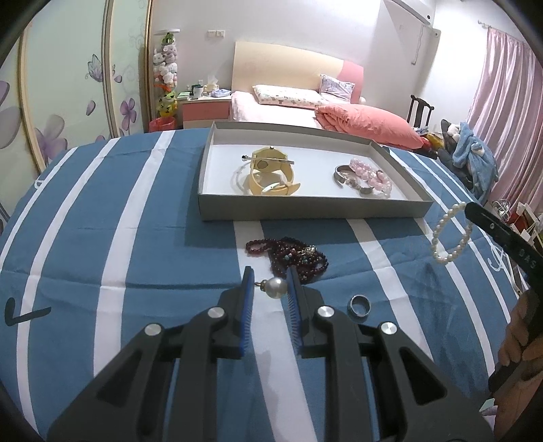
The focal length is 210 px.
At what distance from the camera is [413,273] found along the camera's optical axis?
0.633ft

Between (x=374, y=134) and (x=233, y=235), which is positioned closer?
(x=233, y=235)

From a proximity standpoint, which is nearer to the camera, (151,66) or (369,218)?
(369,218)

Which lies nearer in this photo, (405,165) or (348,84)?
(405,165)

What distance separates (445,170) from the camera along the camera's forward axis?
507 millimetres

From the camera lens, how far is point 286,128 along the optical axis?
1.149 ft

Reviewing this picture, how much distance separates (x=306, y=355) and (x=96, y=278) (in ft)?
0.62

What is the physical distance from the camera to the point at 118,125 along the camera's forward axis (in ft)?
3.62

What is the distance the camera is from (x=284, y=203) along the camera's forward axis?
0.663ft

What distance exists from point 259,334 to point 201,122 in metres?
1.97

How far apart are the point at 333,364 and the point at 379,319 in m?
0.14

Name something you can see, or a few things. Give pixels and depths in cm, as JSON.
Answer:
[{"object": "big pearl pendant", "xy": [276, 288], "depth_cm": 11.5}, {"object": "striped cloth", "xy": [136, 238], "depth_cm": 17.7}]

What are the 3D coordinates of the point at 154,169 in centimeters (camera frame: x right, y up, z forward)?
(-16.7, 7.5, 26.1)

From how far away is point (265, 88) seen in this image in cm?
165.9

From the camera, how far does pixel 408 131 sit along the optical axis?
113.7cm

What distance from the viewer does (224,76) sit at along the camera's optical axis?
169.6 centimetres

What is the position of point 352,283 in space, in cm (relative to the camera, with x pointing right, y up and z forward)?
(7.6, -5.7, 17.9)

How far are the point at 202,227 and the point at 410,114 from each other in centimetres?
300.5
